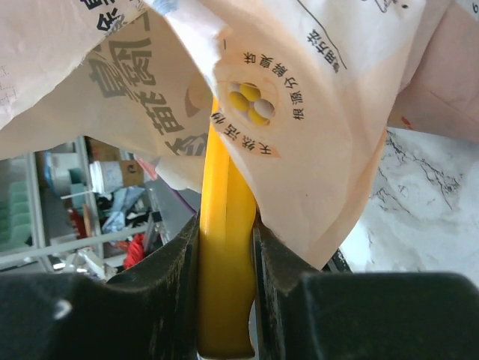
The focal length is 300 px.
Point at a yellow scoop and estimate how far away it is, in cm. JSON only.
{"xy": [223, 300], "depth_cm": 9.7}
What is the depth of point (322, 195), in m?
0.12
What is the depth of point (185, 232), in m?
0.12
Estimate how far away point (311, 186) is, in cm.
11.6
